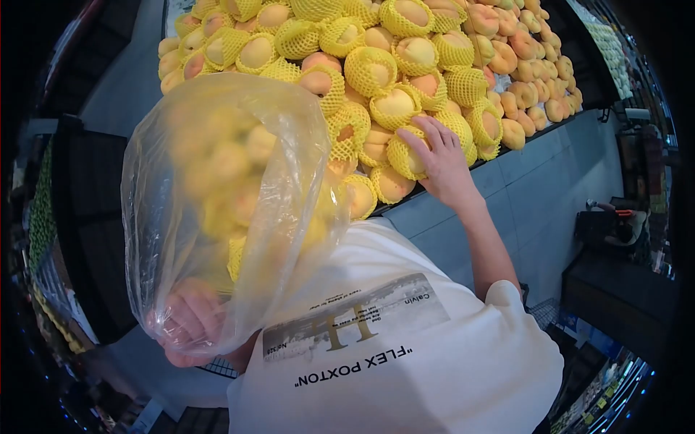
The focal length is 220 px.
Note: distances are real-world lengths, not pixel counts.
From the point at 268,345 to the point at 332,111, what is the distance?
0.333 metres

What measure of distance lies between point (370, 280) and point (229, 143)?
0.375 meters

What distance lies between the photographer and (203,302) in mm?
149

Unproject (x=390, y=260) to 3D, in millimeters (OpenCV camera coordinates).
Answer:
(58, 52, 296)

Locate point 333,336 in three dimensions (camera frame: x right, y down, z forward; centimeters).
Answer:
(-1.3, 10.8, 19.2)

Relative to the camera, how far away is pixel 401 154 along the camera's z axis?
1.128 feet

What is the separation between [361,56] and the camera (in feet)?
0.903

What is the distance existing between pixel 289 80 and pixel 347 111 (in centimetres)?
11.2

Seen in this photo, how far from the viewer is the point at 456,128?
0.335m

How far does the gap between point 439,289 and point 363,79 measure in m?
0.315

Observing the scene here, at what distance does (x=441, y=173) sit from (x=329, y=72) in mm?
229

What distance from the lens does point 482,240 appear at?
31.2 cm

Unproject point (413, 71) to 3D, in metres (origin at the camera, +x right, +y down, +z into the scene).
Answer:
(0.117, -0.268, 0.315)

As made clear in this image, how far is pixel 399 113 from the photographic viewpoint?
0.324 metres

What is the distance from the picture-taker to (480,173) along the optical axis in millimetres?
1379

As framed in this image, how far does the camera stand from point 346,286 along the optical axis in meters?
0.255

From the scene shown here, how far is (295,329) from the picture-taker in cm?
21.5
